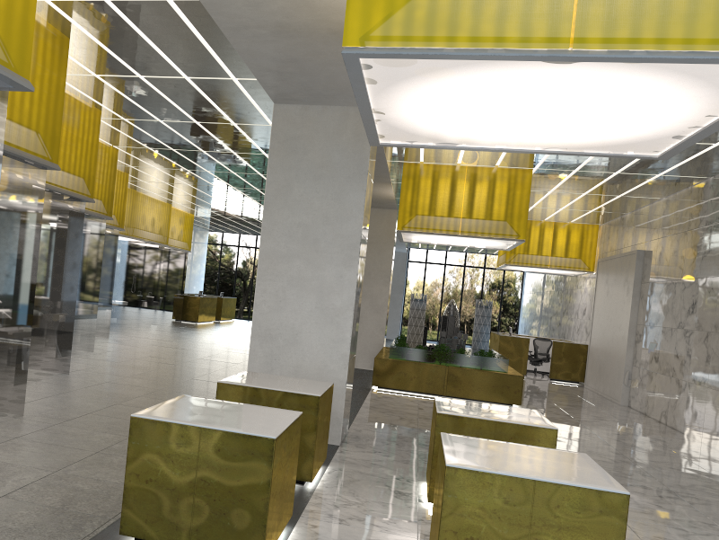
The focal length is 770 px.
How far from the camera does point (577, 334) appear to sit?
3263cm

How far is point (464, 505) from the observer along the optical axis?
6130 mm

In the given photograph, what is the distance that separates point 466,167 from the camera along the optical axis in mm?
20195

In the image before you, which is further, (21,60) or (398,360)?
(398,360)

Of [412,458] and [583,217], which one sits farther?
[583,217]

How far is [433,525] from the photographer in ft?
23.6

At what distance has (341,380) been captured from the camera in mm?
12294

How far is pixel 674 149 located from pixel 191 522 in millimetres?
5910

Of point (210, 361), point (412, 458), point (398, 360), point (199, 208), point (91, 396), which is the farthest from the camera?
point (199, 208)

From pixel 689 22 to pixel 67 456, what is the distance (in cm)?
772

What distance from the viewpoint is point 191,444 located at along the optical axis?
20.7ft

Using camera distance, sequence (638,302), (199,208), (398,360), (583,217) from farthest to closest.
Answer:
(199,208)
(583,217)
(638,302)
(398,360)

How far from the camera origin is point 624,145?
842cm

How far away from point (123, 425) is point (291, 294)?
3.40m

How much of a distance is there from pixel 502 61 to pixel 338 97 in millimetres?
6322

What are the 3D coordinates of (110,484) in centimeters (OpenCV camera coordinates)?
(-274, 239, 811)

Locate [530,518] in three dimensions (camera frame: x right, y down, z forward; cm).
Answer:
(125, 187, 610)

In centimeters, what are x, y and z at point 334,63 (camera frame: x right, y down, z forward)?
(-34, -268, 1021)

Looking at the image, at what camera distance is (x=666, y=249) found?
882 inches

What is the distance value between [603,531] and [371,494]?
385 cm

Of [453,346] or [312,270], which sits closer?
[312,270]

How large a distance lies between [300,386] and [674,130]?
4.93m

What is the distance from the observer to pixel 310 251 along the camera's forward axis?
12.4 meters
